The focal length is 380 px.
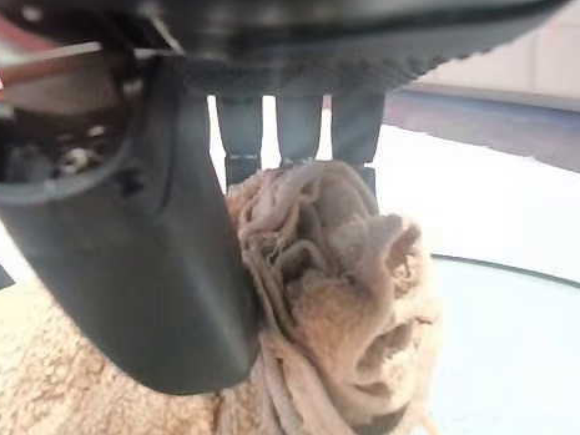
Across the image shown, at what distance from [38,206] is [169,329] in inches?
1.33

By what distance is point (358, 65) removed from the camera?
6.4 cm

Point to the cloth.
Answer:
(326,324)

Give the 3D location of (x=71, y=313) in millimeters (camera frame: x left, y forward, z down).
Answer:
(41, 69, 18)

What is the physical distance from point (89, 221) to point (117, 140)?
0.013 m

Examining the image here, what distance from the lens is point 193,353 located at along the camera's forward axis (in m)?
0.073

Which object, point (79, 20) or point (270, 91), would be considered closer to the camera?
point (79, 20)

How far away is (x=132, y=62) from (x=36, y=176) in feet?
0.073

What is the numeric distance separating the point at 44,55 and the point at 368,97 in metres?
0.073

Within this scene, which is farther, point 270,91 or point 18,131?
point 270,91

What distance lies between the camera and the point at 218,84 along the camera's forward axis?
6.5cm

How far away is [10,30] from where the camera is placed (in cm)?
4.8

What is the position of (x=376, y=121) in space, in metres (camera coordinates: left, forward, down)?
(-0.024, 0.105, -0.027)

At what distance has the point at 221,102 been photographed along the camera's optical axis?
108 millimetres

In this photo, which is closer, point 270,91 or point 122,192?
point 122,192

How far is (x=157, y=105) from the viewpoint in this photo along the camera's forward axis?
0.182 ft

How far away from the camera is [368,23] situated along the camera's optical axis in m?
0.052

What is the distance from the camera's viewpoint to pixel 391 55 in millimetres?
61
